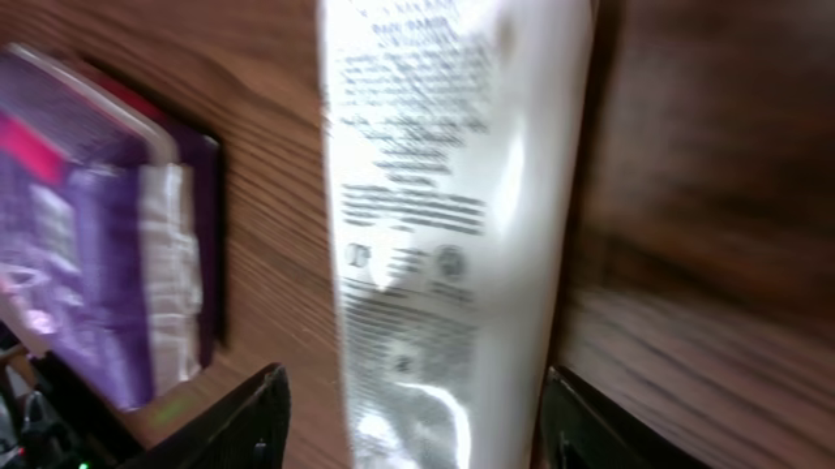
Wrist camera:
<question>Estimate the sideways and vertical offset of the white tube from the gripper's line of sight.</question>
<answer>8 mm to the right, then 65 mm up</answer>
<question>Still short of the white tube after the jaws advance 9 mm straight ahead?</question>
<answer>yes</answer>
